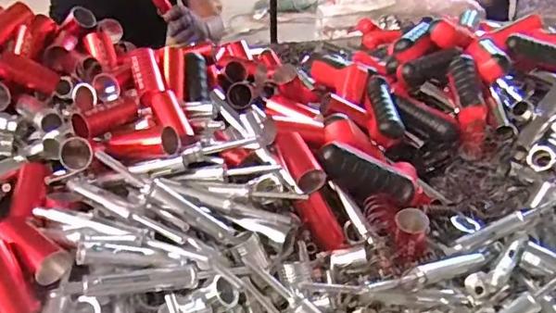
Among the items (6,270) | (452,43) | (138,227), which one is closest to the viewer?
(6,270)

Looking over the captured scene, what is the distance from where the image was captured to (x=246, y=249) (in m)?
0.476

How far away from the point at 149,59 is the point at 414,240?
331 millimetres

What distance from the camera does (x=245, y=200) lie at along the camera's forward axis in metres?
0.502

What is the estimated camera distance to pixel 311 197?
1.727 ft

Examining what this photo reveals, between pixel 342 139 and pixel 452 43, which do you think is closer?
pixel 342 139

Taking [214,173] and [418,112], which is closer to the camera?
[214,173]

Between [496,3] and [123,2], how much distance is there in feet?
4.203

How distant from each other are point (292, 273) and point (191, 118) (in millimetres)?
195

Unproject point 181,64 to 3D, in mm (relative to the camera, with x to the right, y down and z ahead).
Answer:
(-108, -102, 590)

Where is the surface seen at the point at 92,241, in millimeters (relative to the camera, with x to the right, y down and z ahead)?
(-144, 66, 411)

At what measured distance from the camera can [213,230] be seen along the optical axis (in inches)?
18.83

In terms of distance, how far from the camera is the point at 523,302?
0.473m

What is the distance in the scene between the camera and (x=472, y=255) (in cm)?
52.0

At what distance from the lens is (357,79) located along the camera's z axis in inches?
26.42

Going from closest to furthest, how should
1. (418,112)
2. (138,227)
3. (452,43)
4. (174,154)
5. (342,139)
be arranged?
1. (138,227)
2. (174,154)
3. (342,139)
4. (418,112)
5. (452,43)

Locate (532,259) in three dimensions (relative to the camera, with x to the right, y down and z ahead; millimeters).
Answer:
(248, 101, 517)

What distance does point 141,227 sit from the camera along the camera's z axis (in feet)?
1.507

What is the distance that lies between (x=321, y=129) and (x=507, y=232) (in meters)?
0.219

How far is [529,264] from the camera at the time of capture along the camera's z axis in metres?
0.523

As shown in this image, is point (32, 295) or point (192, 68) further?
point (192, 68)

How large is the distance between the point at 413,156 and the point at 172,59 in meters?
0.343

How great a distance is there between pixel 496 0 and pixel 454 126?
4.591 ft
